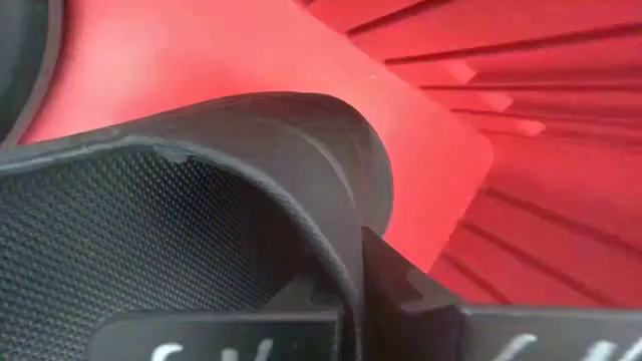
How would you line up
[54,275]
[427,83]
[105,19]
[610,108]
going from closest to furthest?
[54,275], [610,108], [105,19], [427,83]

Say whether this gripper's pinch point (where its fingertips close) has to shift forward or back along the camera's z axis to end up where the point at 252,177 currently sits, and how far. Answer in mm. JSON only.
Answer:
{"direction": "back", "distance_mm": 43}

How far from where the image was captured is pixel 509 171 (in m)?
0.243

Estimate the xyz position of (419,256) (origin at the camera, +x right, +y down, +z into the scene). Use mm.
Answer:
(84, 60, 267)

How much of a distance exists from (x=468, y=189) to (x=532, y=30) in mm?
167

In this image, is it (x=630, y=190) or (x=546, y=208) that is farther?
(x=546, y=208)

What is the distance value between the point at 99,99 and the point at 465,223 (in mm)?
264

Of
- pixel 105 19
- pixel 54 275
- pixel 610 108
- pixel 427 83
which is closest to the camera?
pixel 54 275

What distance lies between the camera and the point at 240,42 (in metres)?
0.184

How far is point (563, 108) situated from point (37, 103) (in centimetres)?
25.9

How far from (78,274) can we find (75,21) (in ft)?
0.448

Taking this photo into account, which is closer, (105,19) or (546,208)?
(105,19)

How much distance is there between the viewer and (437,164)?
9.70 inches

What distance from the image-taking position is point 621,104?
0.129 m

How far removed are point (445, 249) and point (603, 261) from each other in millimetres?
108

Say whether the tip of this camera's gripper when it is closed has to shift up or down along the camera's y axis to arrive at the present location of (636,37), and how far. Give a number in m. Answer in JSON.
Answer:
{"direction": "up", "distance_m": 0.061}

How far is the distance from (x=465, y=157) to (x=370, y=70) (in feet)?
0.347

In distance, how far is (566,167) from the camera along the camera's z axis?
0.202 meters

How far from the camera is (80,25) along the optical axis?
16.1cm

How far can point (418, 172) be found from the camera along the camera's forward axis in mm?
243

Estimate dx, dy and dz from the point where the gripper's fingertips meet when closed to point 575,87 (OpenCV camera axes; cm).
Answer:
(9.6, -5.8, 2.4)

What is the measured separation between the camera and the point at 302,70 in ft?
0.646

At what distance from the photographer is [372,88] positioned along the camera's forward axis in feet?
0.702

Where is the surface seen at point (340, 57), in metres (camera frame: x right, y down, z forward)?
(0.014, -0.078, 0.201)

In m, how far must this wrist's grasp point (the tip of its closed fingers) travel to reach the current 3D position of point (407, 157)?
0.144

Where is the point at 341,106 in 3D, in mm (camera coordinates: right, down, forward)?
(14, -46, 196)

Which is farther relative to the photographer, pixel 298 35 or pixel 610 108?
pixel 298 35
